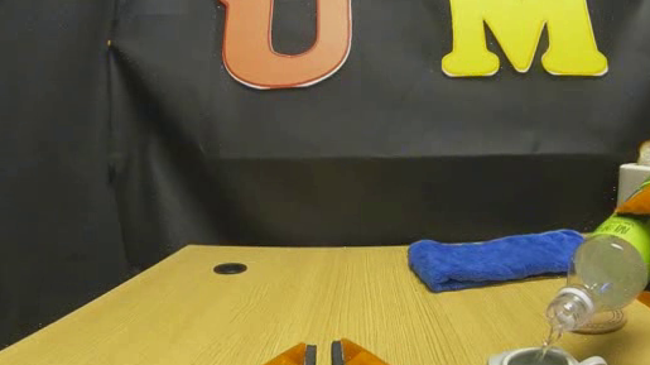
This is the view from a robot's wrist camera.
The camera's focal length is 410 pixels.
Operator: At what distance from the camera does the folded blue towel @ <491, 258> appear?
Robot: 21.4in
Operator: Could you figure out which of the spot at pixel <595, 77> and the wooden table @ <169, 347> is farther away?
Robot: the spot at pixel <595, 77>
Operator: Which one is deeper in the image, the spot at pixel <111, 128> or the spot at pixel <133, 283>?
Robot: the spot at pixel <111, 128>
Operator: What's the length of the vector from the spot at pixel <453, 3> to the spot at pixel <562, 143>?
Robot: 14.6in
